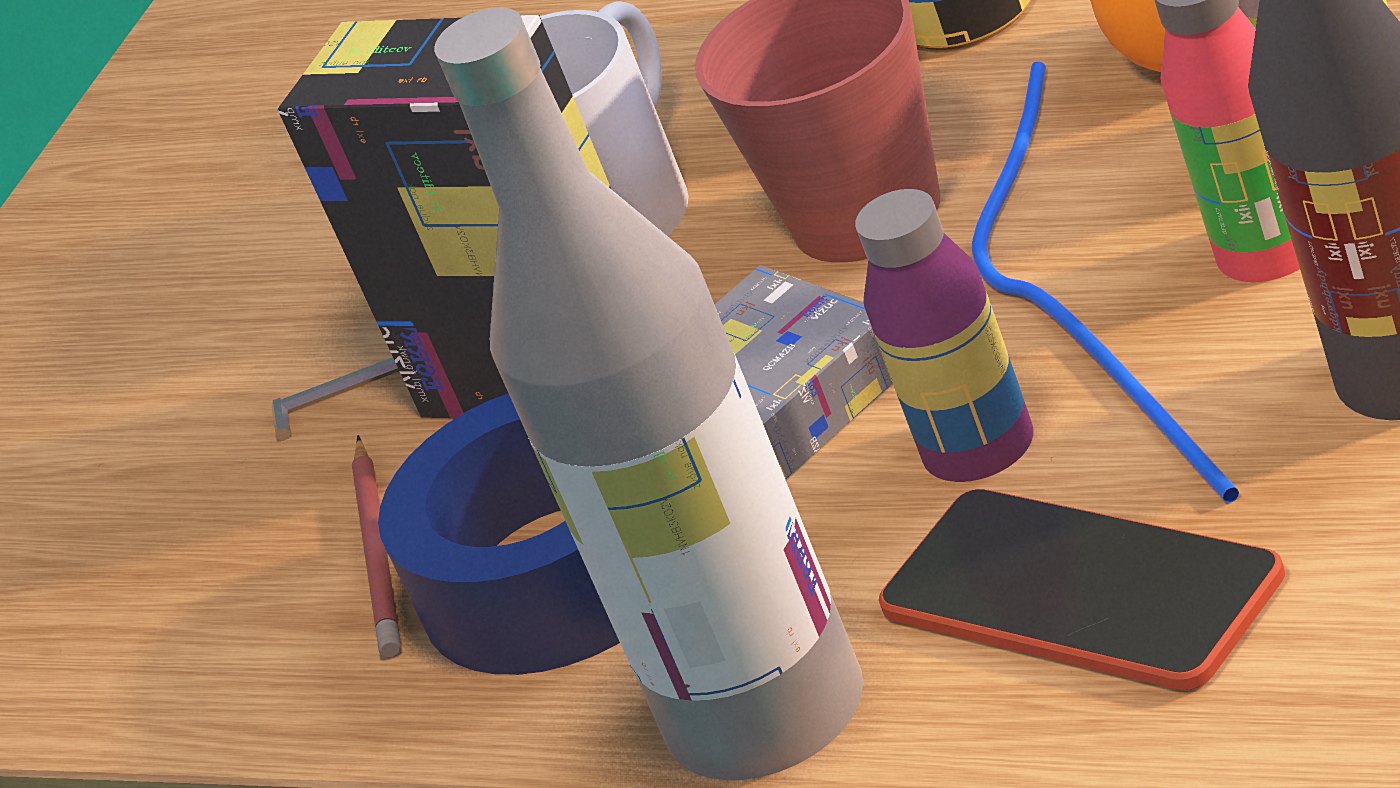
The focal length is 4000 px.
camera range to the phone located at (1083, 588): 1.4 m
depth offset the cup located at (827, 128) relative to the spot at (764, 527): 0.2 m
the spot at (536, 491) distance from lens: 1.6 m
Distance (the bottle located at (1223, 137), the spot at (536, 491)): 0.3 m
depth of the bottle located at (1223, 137): 1.5 m
